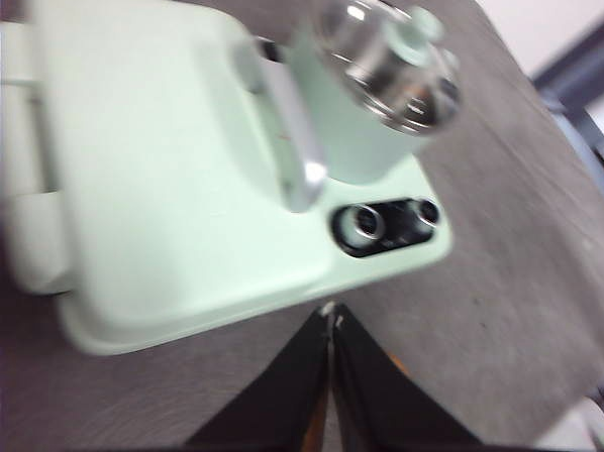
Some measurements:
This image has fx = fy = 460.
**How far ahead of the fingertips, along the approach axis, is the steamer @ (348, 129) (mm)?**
263

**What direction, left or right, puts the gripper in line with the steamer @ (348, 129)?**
right

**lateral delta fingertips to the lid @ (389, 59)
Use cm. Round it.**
5 right

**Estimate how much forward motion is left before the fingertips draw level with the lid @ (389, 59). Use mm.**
294

